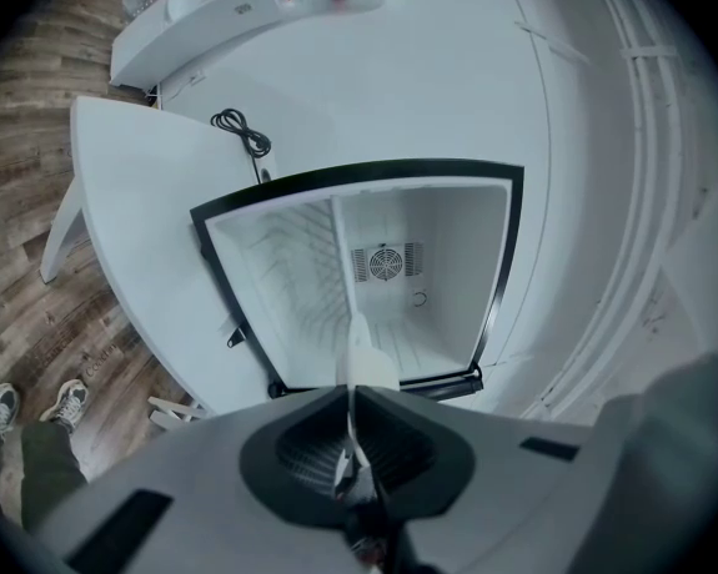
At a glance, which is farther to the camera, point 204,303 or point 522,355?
point 522,355

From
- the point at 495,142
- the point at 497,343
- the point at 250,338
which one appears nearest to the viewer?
the point at 250,338

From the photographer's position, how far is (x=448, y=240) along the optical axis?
1.257ft

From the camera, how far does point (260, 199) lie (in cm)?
19.7

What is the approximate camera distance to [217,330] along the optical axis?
0.856ft

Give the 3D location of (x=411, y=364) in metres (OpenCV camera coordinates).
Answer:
(0.118, 0.175, 0.396)

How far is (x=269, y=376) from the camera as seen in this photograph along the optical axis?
38.2 cm

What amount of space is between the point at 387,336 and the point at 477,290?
254 millimetres

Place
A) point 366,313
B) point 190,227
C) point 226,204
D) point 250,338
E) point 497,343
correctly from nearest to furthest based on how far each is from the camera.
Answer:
1. point 226,204
2. point 190,227
3. point 250,338
4. point 366,313
5. point 497,343

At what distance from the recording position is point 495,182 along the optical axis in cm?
19.6

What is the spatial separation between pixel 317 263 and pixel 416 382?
1.180 feet

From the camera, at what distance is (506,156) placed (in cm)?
67.3

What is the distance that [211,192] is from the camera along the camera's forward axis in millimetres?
268

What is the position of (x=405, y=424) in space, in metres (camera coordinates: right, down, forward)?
(0.019, 0.056, 0.066)

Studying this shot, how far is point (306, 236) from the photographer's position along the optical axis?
16.69 inches

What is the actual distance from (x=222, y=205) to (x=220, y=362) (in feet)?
0.789

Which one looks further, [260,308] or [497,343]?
[497,343]

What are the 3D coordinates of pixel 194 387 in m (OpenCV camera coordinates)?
(-0.229, 0.139, 0.190)

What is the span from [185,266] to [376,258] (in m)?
0.376

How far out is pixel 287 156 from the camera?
0.638m

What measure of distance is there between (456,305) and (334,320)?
1.089ft

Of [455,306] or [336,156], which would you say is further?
[336,156]

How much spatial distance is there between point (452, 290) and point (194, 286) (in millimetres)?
488
